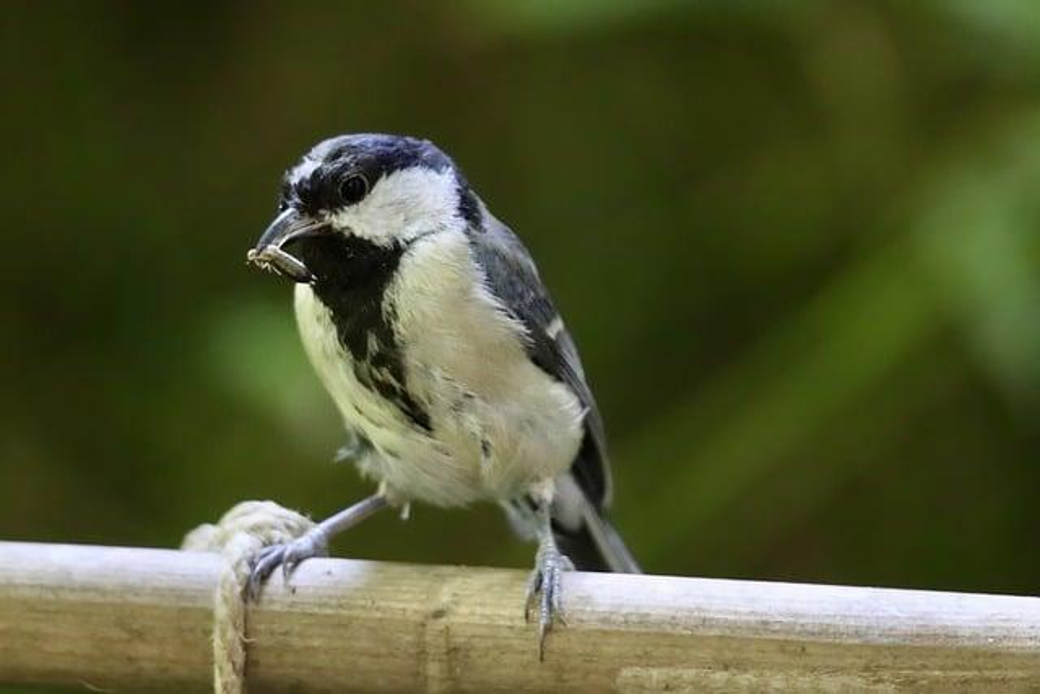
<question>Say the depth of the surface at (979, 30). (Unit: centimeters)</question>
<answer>42.7</answer>
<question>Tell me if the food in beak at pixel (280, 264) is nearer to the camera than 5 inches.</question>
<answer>no</answer>
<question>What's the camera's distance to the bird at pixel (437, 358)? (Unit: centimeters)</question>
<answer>32.6</answer>
